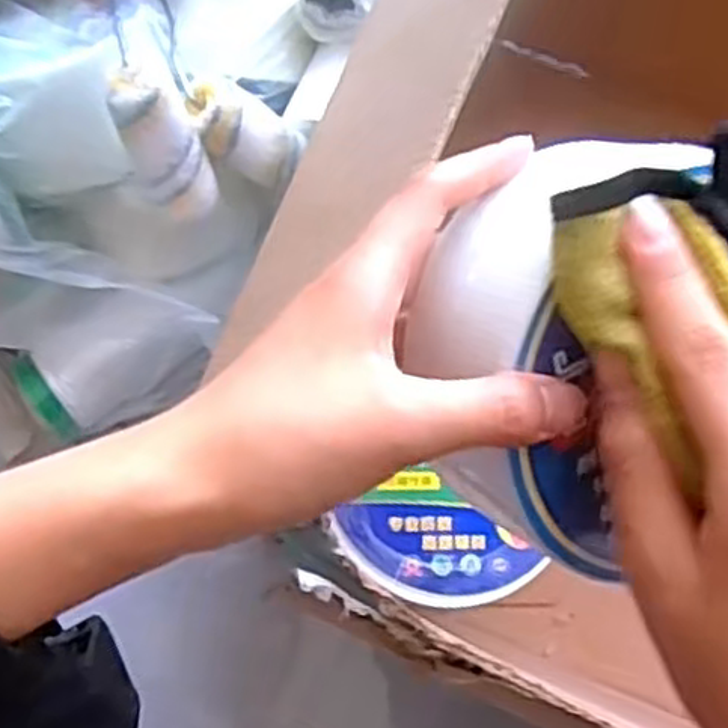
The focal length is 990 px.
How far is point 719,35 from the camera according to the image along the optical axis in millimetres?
783

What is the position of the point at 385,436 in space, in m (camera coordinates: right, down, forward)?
(0.004, 0.017, 0.243)

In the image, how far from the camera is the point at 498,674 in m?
0.375

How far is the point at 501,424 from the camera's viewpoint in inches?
9.76

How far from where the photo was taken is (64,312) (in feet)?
2.114

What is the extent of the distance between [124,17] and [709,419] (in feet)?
1.523

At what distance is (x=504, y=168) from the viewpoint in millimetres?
295

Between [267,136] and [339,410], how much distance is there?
393 mm

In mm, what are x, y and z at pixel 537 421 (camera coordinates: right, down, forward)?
(43, 14, 257)

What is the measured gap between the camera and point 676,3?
77.4 cm

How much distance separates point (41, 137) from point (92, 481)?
0.385 meters

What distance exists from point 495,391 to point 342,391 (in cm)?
3.7

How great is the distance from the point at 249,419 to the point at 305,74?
0.473m

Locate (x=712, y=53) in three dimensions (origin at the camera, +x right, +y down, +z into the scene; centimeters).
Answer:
(26.3, -23.9, 79.0)

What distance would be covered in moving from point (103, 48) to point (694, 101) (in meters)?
0.480

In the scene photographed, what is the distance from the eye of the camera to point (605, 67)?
0.798 metres

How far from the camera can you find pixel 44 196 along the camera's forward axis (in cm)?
58.7

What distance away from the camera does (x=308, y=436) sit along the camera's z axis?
0.242 m
